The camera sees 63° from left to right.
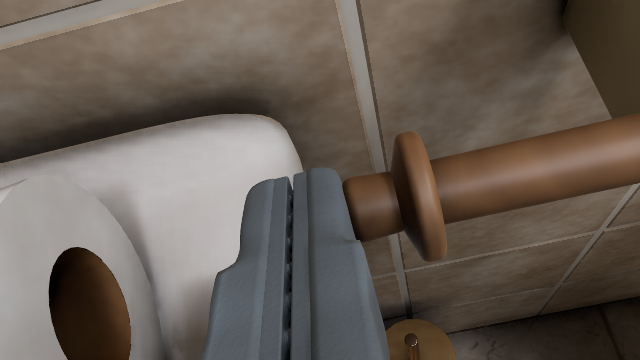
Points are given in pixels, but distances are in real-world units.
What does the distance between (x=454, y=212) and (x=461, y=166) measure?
0.39 inches

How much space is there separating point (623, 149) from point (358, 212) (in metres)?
0.06

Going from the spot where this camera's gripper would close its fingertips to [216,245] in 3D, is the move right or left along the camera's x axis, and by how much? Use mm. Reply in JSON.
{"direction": "left", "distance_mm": 35}

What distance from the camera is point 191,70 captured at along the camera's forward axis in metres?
0.23

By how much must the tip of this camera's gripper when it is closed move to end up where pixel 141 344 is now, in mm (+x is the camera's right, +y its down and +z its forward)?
(-54, 56, 28)

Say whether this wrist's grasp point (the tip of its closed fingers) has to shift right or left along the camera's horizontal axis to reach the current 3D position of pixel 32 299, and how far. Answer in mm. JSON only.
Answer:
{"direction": "left", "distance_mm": 66}

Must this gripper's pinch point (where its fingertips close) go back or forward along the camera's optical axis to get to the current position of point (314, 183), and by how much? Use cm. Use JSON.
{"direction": "back", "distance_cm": 3.0}

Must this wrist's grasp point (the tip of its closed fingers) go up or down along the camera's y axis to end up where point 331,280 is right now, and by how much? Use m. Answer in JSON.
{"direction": "down", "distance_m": 0.018}

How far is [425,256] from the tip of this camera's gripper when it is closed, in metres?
0.05

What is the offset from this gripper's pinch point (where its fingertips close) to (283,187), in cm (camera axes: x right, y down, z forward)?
(-0.3, 0.3, -2.7)

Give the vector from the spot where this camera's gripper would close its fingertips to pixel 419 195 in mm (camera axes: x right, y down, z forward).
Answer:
(25, 4, -42)

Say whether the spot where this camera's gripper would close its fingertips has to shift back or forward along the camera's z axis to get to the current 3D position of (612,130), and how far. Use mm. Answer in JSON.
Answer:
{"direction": "back", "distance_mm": 36}

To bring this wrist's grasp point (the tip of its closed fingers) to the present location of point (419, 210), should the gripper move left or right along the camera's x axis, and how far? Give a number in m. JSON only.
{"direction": "right", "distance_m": 0.025}

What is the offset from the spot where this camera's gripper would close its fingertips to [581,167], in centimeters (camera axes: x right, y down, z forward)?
(5.9, -0.1, -3.8)

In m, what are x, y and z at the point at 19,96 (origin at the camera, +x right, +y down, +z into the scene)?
(-0.130, -0.036, 0.227)

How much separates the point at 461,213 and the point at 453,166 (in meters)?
0.01

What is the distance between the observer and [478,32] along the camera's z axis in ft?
0.77

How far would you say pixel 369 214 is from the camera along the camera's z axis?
0.11 meters

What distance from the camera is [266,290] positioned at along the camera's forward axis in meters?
0.09

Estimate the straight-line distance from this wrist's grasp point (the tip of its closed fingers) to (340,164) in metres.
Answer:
0.18
